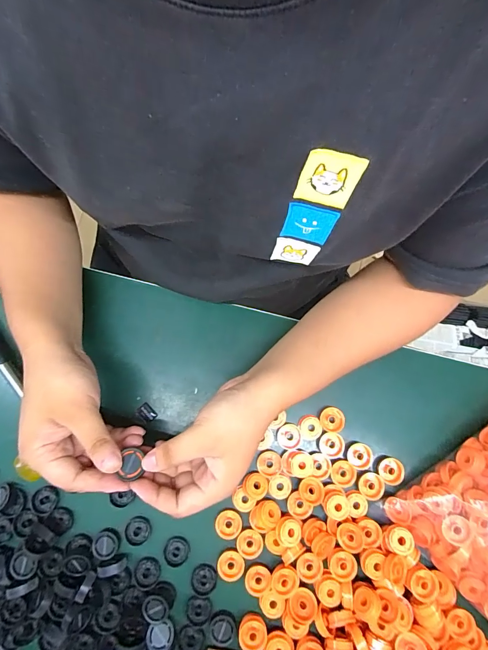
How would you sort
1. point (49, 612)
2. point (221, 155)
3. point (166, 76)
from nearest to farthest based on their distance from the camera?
point (166, 76)
point (221, 155)
point (49, 612)

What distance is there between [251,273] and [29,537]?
33.5 centimetres

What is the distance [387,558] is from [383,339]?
206 millimetres

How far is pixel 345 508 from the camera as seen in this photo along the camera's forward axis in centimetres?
33.9

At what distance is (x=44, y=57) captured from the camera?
18.6 cm

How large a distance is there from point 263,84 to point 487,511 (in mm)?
378

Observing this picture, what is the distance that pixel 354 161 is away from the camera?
0.656 feet

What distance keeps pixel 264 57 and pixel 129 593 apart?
448mm

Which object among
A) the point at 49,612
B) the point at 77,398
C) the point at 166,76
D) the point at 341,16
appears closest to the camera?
the point at 341,16

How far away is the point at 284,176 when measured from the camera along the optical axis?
0.217 meters

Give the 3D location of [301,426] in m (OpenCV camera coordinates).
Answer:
(0.061, 0.109, 0.363)

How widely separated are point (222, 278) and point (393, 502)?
28.4 cm

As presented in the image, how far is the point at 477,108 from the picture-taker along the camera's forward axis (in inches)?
6.60

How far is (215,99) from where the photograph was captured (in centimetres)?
18.7

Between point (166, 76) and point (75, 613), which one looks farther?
point (75, 613)

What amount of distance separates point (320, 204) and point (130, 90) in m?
0.133

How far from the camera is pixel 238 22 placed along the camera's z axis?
0.155 m

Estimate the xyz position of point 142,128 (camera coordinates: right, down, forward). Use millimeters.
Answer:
(-63, -122, 211)

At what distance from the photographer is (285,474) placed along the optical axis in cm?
34.7

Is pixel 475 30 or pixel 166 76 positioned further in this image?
pixel 166 76

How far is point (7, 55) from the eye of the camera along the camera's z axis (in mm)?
188

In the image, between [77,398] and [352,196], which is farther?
[77,398]

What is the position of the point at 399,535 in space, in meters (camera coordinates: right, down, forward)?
(0.149, 0.201, 0.326)
